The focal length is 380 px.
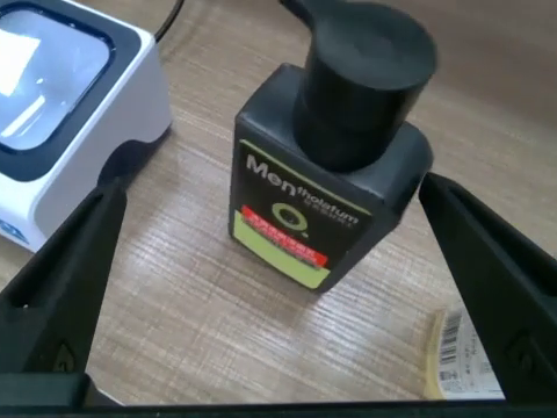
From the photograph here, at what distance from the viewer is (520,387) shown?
0.271 ft

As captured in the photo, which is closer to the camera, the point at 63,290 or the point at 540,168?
the point at 63,290

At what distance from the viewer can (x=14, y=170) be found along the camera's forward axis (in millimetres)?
158

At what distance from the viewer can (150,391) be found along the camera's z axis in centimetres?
18.5

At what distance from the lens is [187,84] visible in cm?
27.5

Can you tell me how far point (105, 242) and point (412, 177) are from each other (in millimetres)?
98

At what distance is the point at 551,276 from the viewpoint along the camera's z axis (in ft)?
0.28

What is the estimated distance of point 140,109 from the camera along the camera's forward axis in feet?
0.70

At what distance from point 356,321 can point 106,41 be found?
0.690 ft

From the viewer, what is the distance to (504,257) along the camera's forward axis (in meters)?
0.09

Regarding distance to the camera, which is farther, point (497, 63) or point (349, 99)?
point (497, 63)

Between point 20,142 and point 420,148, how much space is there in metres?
0.17

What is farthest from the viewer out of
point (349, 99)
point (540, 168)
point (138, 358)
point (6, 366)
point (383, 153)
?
point (540, 168)

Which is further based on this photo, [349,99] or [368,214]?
[368,214]

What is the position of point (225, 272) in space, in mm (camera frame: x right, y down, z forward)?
(-31, 37, 220)

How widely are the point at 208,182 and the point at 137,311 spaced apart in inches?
3.57

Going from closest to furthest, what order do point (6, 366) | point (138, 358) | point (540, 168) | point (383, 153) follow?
point (6, 366) < point (383, 153) < point (138, 358) < point (540, 168)

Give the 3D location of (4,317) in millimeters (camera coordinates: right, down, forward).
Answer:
(-52, 20, 66)

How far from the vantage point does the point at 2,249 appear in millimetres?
196

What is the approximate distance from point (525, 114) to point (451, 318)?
211mm

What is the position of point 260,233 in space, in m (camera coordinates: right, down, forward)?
(-0.009, 0.012, 0.185)

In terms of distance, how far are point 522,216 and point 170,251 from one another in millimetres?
239

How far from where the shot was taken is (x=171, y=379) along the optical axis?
19.0cm
